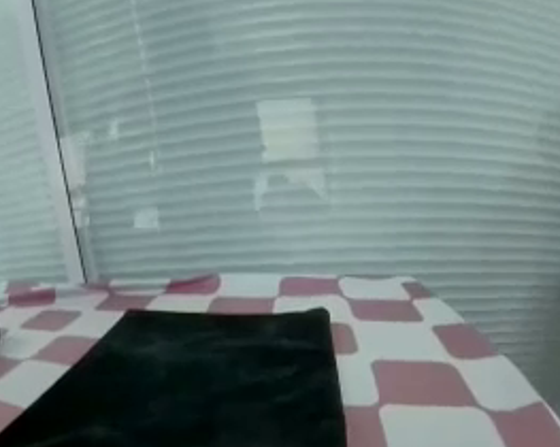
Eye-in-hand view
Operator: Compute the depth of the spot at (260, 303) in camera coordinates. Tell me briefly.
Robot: About 430 mm.
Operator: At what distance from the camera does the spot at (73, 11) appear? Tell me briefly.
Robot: Approximately 430 mm.
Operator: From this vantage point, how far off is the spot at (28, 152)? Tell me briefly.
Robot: Approximately 444 mm.
